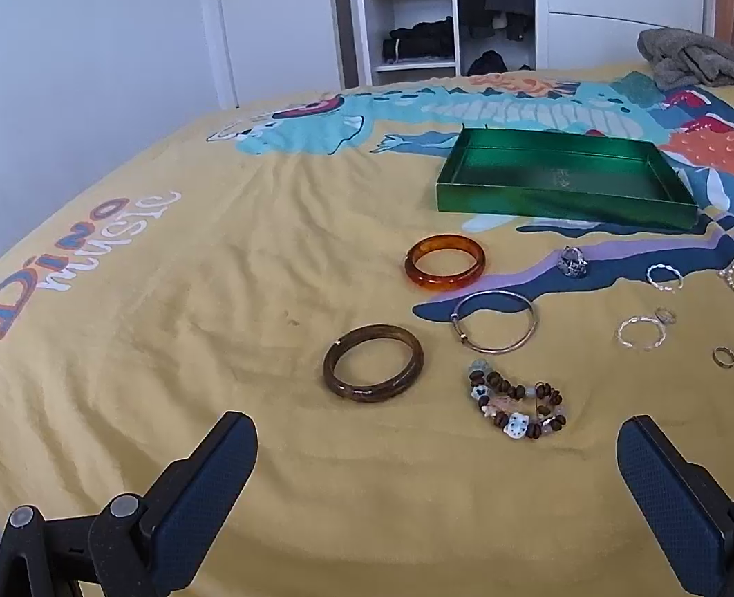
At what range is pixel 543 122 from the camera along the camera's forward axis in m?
0.671

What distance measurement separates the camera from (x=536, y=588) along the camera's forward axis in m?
0.166

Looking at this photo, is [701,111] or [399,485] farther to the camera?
[701,111]

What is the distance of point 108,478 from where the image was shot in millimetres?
240

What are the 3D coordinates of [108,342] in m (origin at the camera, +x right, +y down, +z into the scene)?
(-0.251, 0.042, 0.355)

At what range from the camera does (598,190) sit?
1.504ft

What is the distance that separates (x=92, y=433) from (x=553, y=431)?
0.335m

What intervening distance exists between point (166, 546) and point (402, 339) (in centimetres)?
27.2

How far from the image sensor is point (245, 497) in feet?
0.776

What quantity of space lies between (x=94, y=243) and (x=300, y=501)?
559 mm

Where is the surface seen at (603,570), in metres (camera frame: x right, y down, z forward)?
(0.115, 0.143, 0.162)

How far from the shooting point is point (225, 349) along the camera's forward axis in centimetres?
34.0

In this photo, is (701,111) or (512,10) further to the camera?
(512,10)

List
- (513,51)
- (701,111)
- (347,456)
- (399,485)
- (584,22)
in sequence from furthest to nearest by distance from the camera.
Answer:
(513,51) → (584,22) → (701,111) → (347,456) → (399,485)

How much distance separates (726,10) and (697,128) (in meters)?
0.936

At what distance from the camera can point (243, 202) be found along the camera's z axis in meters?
0.576

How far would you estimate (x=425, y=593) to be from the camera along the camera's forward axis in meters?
0.177

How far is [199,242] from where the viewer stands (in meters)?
0.505

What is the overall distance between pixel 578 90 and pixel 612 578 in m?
1.085

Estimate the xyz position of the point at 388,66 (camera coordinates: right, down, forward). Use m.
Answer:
(0.060, -1.006, 1.664)

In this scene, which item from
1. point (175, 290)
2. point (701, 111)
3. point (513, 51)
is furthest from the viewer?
point (513, 51)

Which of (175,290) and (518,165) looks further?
(518,165)

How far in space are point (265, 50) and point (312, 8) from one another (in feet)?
1.387
